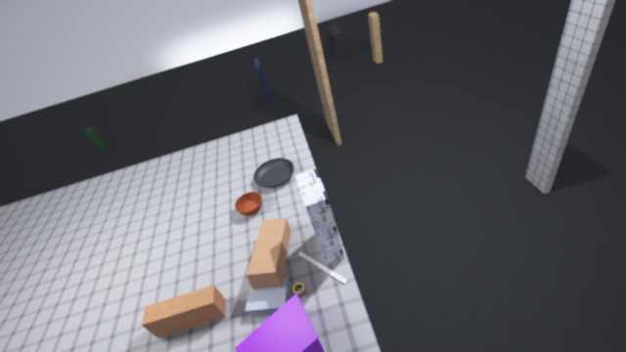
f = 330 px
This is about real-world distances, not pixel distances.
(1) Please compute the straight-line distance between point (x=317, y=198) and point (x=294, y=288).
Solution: Roughly 21.9 cm
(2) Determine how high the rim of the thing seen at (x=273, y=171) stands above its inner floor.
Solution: Roughly 2.0 cm
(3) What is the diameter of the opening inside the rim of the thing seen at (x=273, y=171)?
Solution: Roughly 12.5 cm
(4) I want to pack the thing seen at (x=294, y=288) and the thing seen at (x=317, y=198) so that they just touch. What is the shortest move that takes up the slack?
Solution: Roughly 6.8 cm
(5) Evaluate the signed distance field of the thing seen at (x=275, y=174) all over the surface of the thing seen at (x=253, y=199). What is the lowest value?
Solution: Roughly 3.5 cm
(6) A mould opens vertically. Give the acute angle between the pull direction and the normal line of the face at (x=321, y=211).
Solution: Roughly 90 deg
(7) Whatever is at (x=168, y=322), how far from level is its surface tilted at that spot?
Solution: Roughly 89 deg
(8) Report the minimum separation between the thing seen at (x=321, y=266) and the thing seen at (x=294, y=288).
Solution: Roughly 5.2 cm
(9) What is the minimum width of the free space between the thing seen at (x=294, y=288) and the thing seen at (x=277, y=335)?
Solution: Roughly 2.6 cm
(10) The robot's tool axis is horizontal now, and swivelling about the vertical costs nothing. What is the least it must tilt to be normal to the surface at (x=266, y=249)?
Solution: Roughly 81 deg
